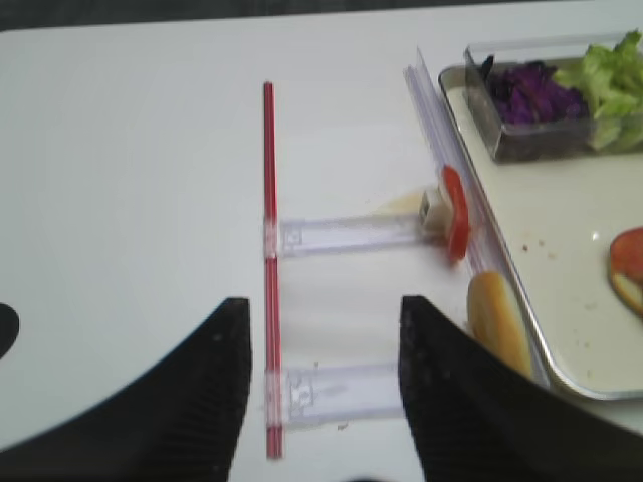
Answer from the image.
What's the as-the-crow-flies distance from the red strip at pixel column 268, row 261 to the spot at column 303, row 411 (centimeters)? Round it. roughly 12 cm
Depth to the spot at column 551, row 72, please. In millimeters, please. roughly 515 mm
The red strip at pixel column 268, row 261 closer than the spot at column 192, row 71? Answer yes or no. yes
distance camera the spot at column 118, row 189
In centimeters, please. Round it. roughly 47 cm
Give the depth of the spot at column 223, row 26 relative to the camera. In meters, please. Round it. roughly 0.64 m
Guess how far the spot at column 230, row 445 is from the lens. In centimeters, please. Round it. roughly 10 cm
